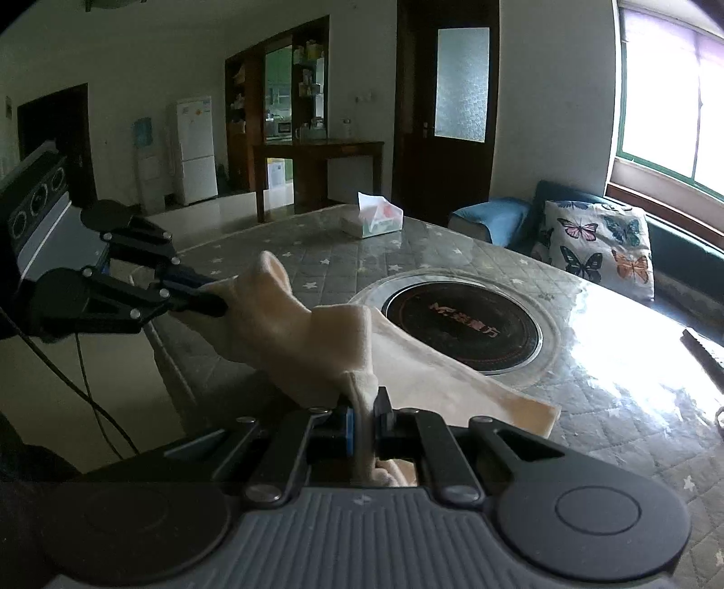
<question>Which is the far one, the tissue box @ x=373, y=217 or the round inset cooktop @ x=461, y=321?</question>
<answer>the tissue box</answer>
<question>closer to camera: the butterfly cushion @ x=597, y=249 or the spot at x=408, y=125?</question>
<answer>The butterfly cushion @ x=597, y=249, by the look of it.</answer>
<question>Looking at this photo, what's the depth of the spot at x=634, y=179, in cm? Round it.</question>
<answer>The camera is 168 centimeters from the spot at x=634, y=179.</answer>
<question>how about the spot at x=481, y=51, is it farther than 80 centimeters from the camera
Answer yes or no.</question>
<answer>Yes.</answer>
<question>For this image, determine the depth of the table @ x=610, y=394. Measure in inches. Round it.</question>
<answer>The depth is 13 inches.</answer>
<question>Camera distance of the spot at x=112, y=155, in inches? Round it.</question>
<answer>Looks like 125 inches.</answer>
